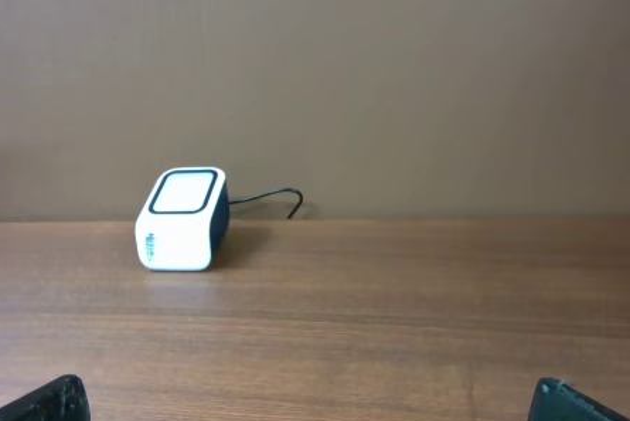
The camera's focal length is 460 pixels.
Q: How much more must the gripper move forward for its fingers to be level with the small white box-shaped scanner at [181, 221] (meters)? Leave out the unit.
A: 0.396
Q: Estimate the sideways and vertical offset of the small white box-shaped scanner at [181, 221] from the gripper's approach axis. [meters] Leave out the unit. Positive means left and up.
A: (0.144, -0.134)
